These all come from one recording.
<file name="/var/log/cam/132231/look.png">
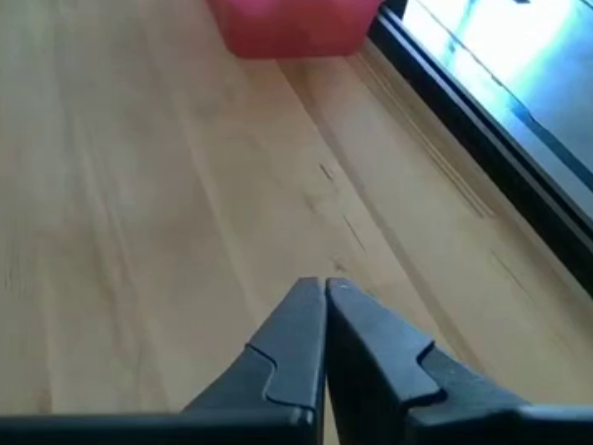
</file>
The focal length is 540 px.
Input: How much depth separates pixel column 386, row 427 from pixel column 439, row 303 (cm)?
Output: Around 21.4 centimetres.
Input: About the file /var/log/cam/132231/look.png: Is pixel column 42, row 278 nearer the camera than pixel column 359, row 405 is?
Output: Nope.
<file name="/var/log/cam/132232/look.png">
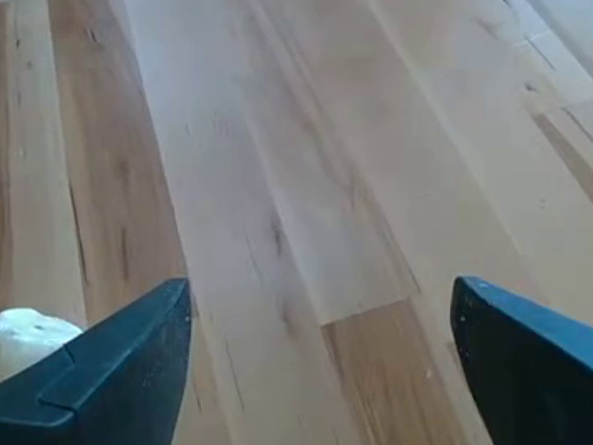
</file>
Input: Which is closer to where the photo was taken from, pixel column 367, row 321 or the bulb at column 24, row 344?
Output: The bulb at column 24, row 344.
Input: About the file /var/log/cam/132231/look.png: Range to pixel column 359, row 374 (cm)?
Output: Around 7.6 centimetres.
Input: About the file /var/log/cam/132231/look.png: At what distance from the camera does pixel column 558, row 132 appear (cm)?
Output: Around 203.4 centimetres.
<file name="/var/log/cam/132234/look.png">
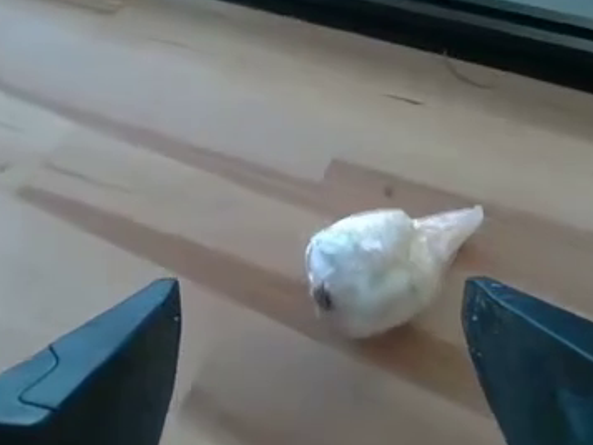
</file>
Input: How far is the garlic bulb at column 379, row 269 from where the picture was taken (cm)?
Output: Around 15.5 centimetres.
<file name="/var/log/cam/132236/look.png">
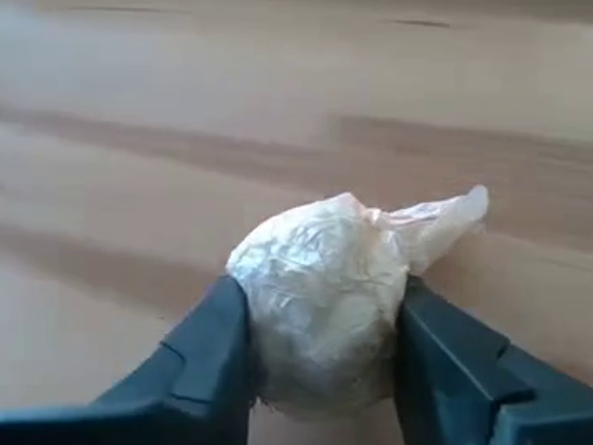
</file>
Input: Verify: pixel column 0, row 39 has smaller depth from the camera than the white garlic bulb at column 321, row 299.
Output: Nope.
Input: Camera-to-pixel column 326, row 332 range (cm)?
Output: Around 8.8 centimetres.
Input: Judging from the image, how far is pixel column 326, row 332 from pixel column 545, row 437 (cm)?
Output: Around 4.0 centimetres.
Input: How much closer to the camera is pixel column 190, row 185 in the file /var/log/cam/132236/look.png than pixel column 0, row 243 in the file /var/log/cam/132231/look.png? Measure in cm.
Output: 10.4 centimetres.
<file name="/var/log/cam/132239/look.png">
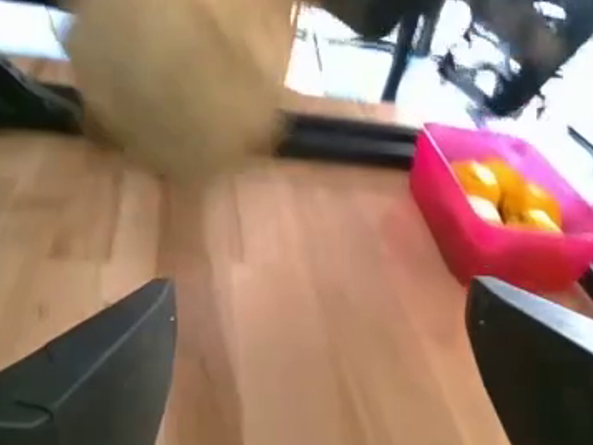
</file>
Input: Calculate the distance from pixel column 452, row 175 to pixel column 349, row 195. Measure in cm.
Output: Around 10.9 centimetres.
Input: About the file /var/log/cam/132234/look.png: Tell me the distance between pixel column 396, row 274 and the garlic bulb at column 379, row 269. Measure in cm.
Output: Around 0.5 centimetres.
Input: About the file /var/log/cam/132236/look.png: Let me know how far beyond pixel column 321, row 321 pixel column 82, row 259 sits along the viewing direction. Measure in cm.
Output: Around 6.3 centimetres.
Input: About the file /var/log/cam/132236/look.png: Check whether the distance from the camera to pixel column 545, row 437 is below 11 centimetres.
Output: Yep.
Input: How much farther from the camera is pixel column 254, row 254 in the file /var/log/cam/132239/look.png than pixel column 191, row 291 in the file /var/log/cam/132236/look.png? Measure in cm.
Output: 29.4 centimetres.
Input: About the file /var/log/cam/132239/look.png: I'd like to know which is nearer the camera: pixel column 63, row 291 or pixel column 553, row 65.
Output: Pixel column 553, row 65.
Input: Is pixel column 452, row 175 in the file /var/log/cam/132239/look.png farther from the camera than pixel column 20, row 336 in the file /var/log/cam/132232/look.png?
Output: Yep.
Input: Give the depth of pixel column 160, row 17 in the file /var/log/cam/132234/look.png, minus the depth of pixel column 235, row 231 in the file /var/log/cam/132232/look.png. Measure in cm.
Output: 4.1 centimetres.
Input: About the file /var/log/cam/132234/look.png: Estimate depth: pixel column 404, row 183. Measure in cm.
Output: Around 20.9 centimetres.
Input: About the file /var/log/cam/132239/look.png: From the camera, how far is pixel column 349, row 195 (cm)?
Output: Around 53.9 centimetres.
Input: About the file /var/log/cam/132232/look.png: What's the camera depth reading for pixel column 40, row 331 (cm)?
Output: Around 18.6 centimetres.
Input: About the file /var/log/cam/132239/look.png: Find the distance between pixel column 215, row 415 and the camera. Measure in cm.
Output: Around 31.0 centimetres.
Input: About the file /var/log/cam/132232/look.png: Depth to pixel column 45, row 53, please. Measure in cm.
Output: Around 29.2 centimetres.
